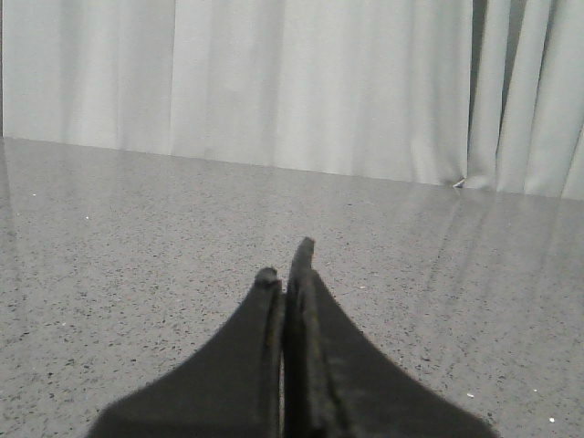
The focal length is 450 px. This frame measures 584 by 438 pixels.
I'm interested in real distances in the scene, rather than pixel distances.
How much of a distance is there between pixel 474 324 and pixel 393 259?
0.388 ft

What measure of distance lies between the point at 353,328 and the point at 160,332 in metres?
0.236

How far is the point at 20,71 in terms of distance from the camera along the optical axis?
0.746 metres

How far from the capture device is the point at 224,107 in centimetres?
75.9

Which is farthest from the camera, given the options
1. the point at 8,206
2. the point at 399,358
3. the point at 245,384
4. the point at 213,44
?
the point at 213,44

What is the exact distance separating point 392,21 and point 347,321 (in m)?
0.716

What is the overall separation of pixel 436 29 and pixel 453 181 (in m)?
0.257

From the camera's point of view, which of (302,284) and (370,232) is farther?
(370,232)

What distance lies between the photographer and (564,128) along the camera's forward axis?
77.1cm

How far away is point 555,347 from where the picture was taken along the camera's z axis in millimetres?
324

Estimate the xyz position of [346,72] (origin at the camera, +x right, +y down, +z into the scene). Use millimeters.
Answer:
(88, -208, 740)

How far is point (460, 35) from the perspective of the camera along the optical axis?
719 mm

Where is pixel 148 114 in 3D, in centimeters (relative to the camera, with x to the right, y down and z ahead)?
(-24.6, -14.3, 76.4)

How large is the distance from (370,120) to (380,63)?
94 millimetres

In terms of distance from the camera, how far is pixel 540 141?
779 millimetres

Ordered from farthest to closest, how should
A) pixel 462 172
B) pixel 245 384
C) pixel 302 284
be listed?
pixel 462 172 > pixel 302 284 > pixel 245 384

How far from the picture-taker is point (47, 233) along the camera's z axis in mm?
423

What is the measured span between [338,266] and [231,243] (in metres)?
0.109

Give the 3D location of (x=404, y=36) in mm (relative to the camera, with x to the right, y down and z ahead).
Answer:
(179, -261, 722)

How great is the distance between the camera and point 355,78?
29.24 inches

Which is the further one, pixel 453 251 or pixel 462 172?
pixel 462 172

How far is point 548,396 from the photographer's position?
271 mm

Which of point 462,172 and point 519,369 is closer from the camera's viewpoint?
point 519,369
